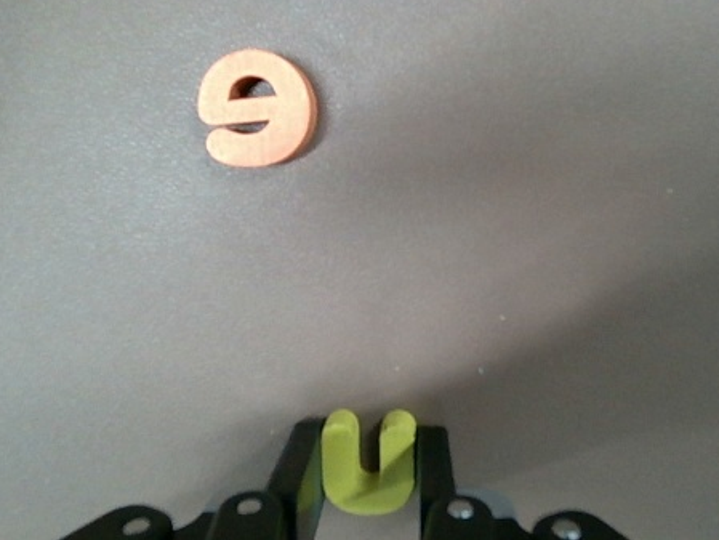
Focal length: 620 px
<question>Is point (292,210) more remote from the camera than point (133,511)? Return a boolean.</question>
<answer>True</answer>
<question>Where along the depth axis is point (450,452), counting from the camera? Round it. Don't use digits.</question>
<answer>Fourteen centimetres.</answer>
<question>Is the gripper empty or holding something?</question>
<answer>Holding something</answer>
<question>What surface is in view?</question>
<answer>A plain grey surface</answer>
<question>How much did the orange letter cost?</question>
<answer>Can't tell from the photo</answer>
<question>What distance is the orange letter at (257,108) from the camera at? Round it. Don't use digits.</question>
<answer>Fourteen centimetres.</answer>
